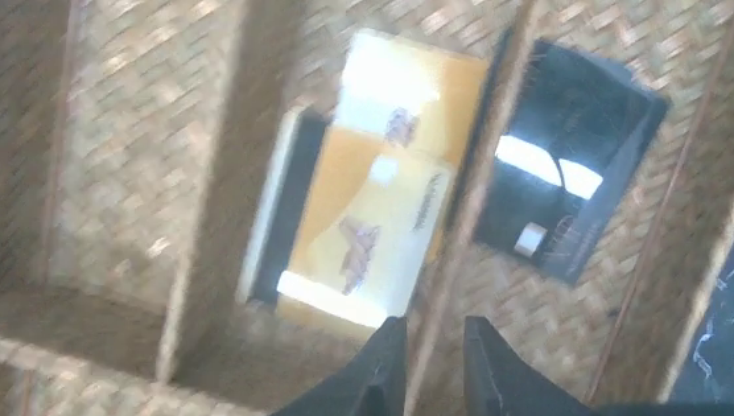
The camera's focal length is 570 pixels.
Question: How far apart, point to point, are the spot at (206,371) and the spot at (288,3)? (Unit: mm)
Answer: Around 139 millimetres.

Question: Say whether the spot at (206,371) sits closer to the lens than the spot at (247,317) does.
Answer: Yes.

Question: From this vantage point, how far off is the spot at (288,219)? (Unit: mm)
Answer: I'd say 247 millimetres.

